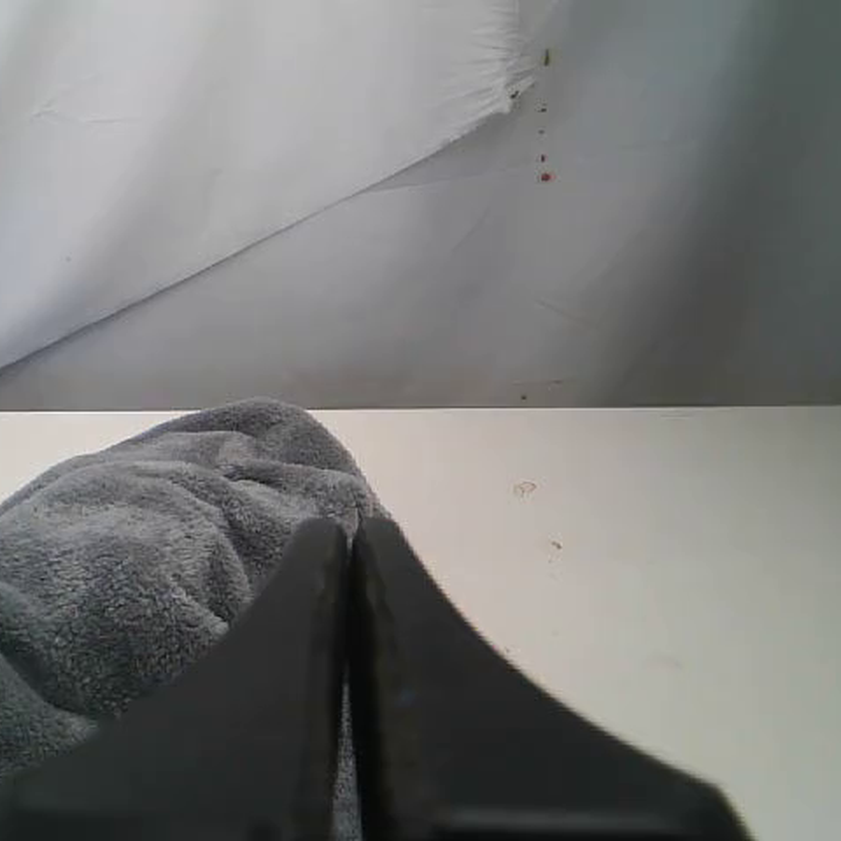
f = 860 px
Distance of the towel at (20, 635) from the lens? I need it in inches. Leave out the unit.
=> 14
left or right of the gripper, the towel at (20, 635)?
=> left
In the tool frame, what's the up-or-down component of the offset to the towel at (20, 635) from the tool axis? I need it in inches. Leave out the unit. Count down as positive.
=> 5
